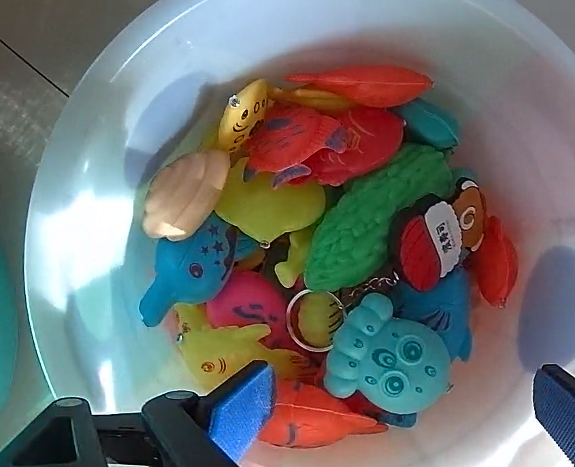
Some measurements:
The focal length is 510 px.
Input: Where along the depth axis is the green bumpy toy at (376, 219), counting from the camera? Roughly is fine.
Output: 17 cm.
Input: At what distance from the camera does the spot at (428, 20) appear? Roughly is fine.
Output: 14 cm.
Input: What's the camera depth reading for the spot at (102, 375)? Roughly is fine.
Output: 15 cm.
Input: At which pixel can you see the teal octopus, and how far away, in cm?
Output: (390, 362), 17 cm
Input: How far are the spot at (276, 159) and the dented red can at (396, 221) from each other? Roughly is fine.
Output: Dented red can not visible.
